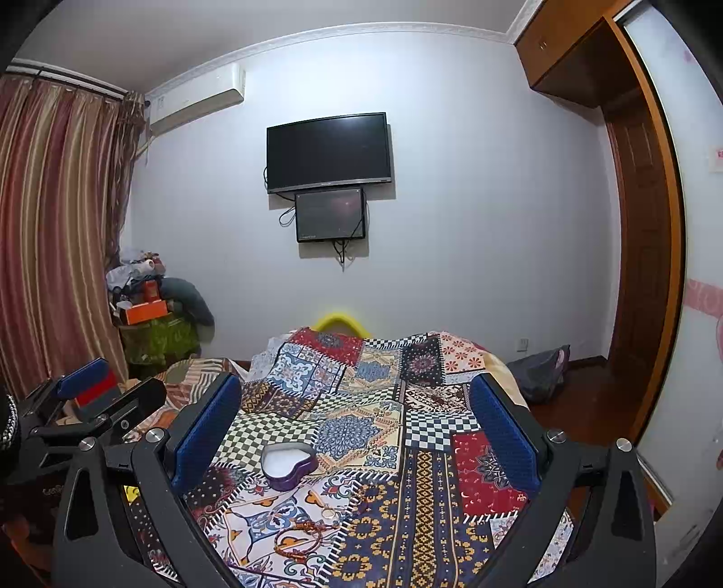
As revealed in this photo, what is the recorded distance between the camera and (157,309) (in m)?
1.372

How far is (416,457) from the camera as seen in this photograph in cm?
40.1

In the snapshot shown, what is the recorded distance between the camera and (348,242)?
5.216ft

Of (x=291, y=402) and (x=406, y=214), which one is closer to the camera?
(x=291, y=402)

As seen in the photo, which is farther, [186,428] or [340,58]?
[340,58]

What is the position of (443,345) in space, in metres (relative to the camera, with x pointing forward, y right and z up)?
(0.907, 0.310, -0.157)

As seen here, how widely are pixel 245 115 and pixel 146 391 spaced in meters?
1.973

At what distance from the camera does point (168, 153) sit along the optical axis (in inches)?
62.43

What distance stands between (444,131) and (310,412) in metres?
1.610

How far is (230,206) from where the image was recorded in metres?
1.620

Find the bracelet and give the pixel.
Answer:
(301, 538)

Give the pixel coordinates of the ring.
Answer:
[329,512]

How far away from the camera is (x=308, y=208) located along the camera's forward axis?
150.4cm

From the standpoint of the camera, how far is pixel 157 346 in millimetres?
1381

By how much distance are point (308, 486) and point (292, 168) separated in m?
1.549

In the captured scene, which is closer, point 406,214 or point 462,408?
point 462,408

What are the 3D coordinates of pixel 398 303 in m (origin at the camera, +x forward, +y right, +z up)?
(1.631, 0.270, -0.023)

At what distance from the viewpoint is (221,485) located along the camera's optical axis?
0.357 metres

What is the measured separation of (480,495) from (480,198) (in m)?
1.552
